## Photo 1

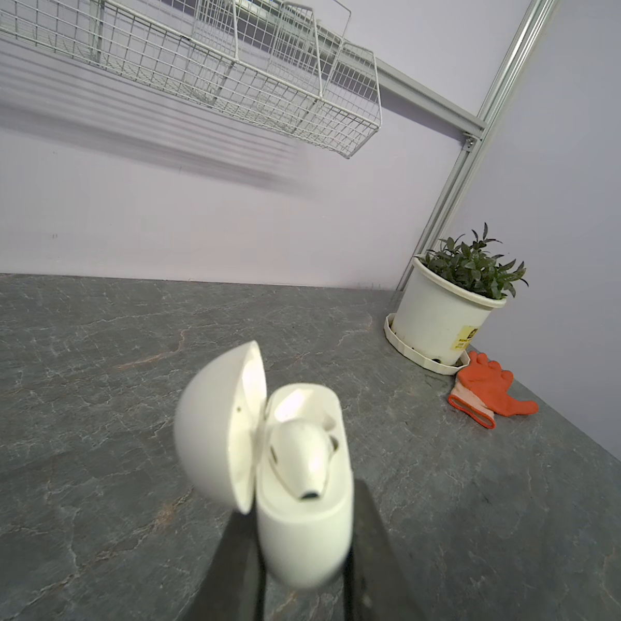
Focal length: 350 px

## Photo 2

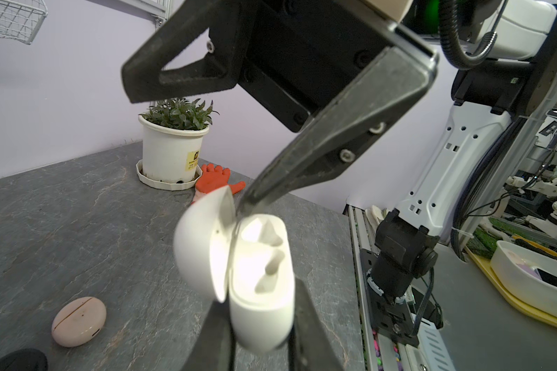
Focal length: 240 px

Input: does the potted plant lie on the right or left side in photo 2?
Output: left
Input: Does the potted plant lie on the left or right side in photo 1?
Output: right
